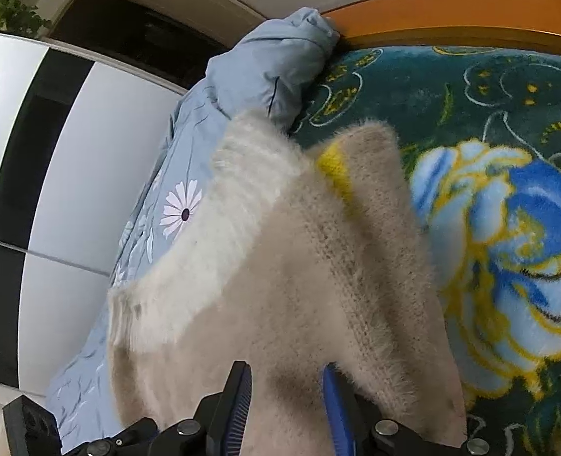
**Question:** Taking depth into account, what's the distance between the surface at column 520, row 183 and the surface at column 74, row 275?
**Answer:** about 59.7 in

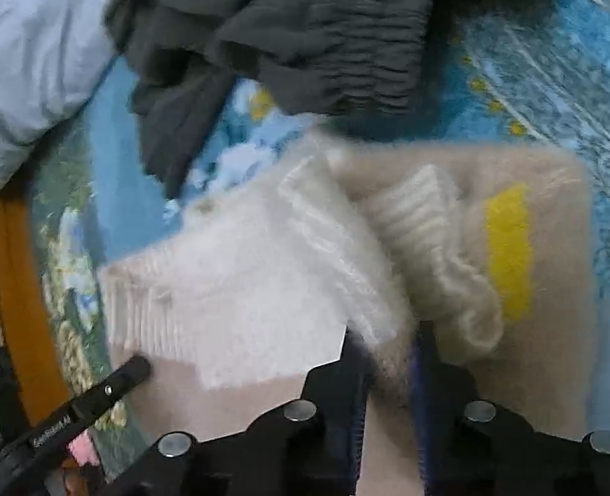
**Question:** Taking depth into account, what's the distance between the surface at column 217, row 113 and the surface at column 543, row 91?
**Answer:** about 9.4 in

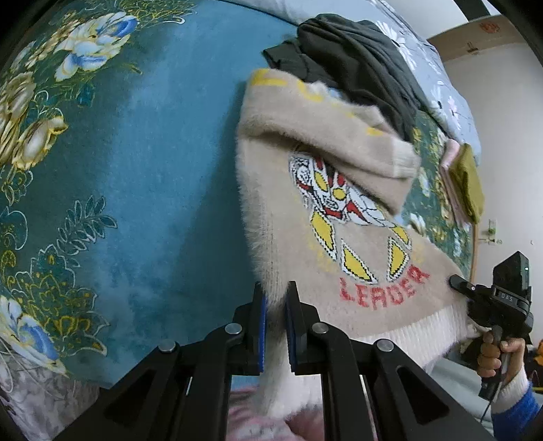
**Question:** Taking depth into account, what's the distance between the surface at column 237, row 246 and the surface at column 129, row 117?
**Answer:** about 9.4 in

